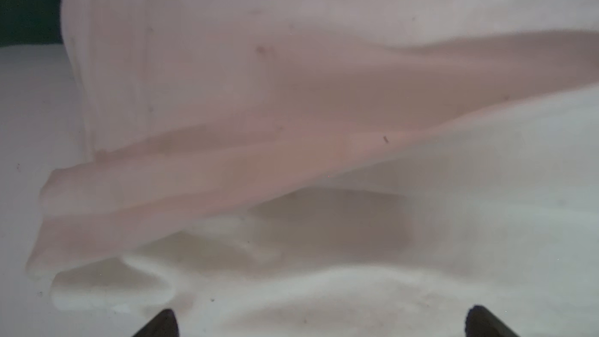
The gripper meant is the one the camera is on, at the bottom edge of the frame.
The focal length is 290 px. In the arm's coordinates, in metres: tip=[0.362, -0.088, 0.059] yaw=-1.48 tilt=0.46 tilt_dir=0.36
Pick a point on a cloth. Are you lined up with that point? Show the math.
Cloth: at (291, 214)
Going straight down, the gripper lands at: (327, 277)
Error right in the image: about -0.018 m
Error up in the image: about 0.027 m
Image right, in the arm's axes = (cos(yaw), sin(yaw)) = (cos(-1.48), sin(-1.48)) = (0.091, -0.996)
Image up, in the arm's axes = (-sin(yaw), cos(yaw)) = (0.996, 0.091)
Move = error right * image right + error up * image up = -0.018 * (0.091, -0.996) + 0.027 * (0.996, 0.091) = (0.025, 0.020) m
Target = tip + move = (0.362, -0.088) + (0.025, 0.020) = (0.387, -0.068) m
Distance to move = sqrt(0.025^2 + 0.020^2) = 0.032 m
Lined up (within 0.02 m)? 0.032 >= 0.02, so no
